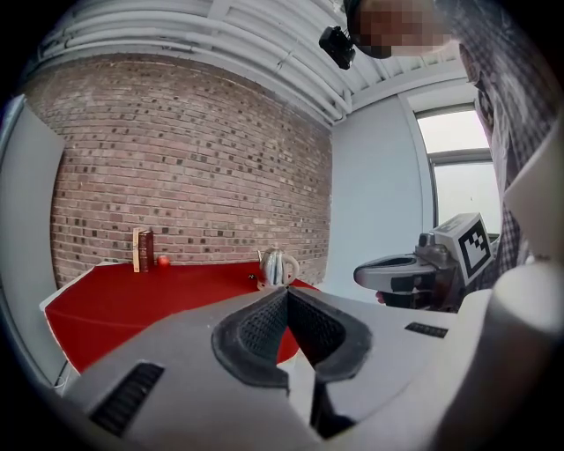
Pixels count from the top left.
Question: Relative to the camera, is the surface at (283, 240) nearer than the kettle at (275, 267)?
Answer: nope

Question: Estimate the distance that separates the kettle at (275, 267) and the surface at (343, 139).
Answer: Just about 185.3 centimeters.

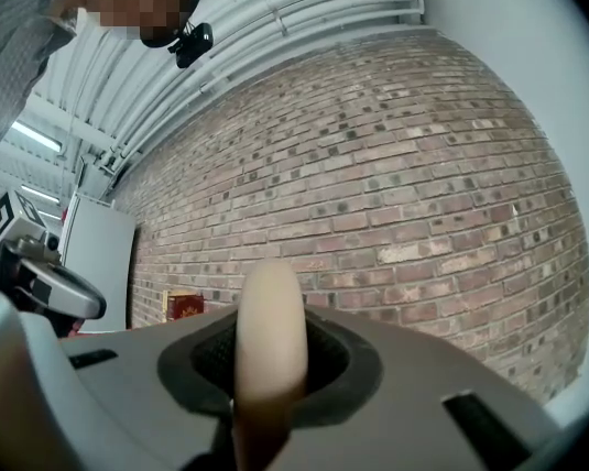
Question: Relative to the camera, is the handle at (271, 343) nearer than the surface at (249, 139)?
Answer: yep

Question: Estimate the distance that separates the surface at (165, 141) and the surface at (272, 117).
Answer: Just about 140.4 centimeters.

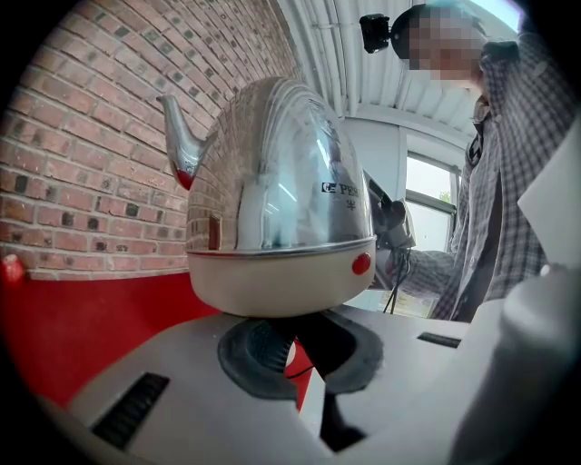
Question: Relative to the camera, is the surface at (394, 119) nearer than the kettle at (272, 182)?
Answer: nope

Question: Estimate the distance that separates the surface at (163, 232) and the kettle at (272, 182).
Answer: Just about 55.8 centimeters.

